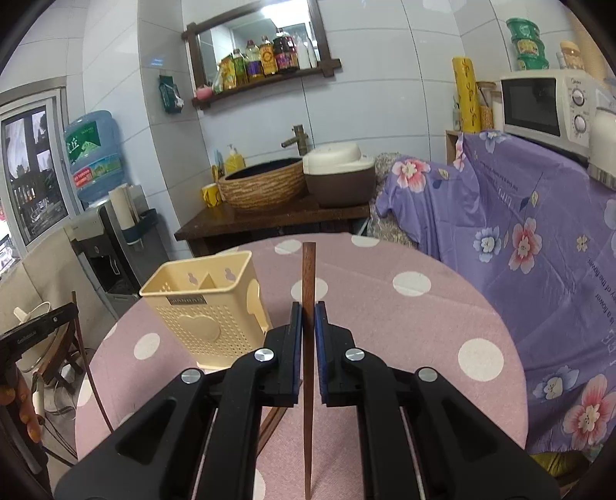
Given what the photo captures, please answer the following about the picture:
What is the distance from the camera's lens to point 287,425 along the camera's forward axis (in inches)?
8.55

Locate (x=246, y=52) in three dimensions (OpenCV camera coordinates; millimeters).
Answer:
(-293, -944, 819)

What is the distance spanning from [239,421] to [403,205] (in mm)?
742

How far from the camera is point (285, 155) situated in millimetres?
1147

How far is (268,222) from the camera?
82.3cm

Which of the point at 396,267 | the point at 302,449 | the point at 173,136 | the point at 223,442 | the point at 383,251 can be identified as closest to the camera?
the point at 223,442

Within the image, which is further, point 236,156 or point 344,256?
point 236,156

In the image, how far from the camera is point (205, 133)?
111.5cm

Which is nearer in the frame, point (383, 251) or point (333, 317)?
point (333, 317)

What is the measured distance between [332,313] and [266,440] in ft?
0.733

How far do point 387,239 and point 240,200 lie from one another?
0.546m

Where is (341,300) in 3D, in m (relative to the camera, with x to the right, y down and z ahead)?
(0.058, 0.088, 0.394)

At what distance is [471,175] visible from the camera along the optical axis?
0.715 meters

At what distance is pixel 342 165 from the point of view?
671 mm

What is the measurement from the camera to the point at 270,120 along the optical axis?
3.471ft

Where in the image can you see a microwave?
(547, 104)

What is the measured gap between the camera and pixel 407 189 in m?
0.679

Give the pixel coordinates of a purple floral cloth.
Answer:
[520,239]

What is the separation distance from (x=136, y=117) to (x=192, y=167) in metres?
0.410
